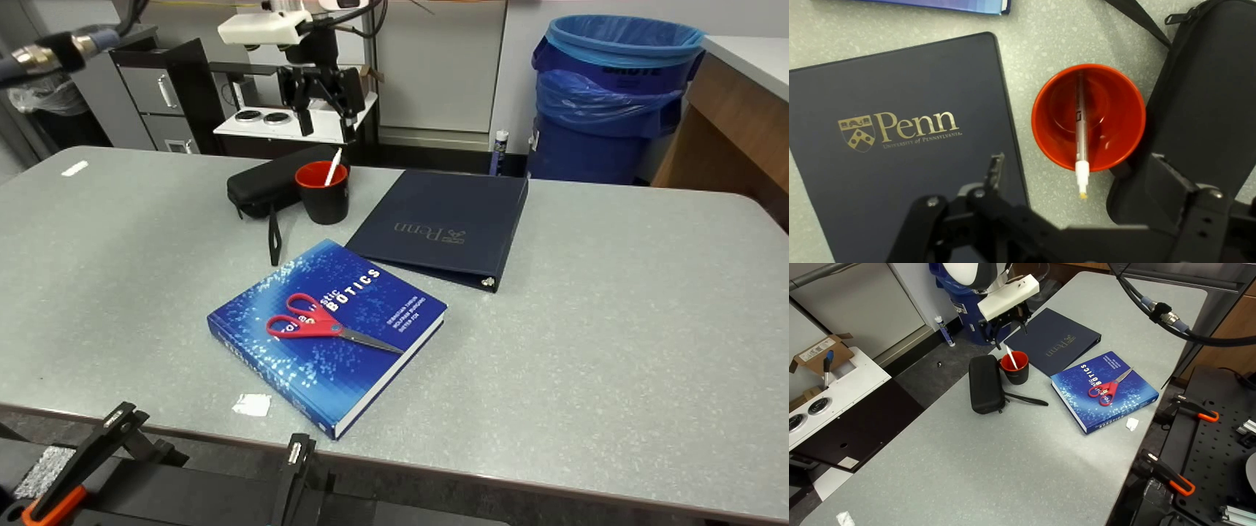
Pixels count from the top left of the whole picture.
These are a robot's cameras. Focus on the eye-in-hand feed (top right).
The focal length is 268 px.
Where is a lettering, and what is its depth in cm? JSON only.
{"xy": [917, 125], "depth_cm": 30.5}
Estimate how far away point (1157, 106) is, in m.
0.24
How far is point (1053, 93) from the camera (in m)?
0.28
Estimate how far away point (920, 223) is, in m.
0.10
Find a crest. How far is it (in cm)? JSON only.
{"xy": [857, 133], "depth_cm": 30.7}
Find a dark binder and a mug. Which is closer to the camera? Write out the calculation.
Dark binder: pixel (904, 160), depth ≈ 31.5 cm
Mug: pixel (1126, 118), depth ≈ 23.3 cm
Compare the depths: 23.3 < 31.5
Closer: mug
